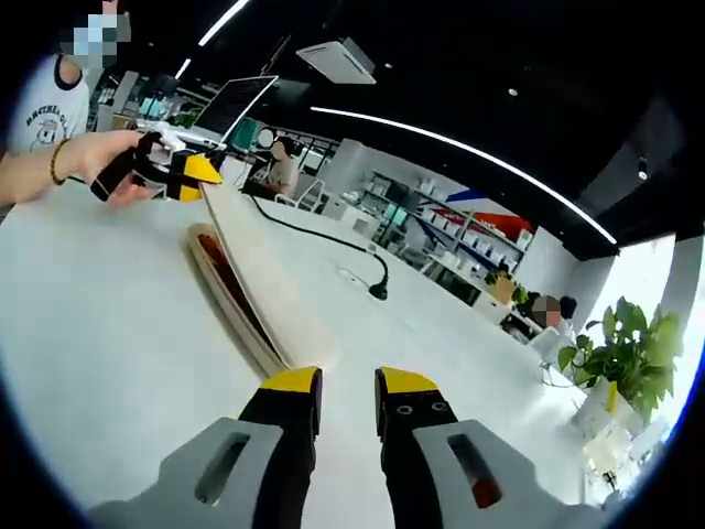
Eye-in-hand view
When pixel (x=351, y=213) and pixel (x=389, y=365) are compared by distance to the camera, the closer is pixel (x=389, y=365).
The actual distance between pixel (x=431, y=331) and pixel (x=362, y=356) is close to 20.9 cm.
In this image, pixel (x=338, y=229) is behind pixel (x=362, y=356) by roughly 66.1 cm.
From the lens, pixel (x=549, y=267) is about 338.1 cm away.
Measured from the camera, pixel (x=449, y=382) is 25.0 cm away.
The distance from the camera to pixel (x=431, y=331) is 38.8 cm.
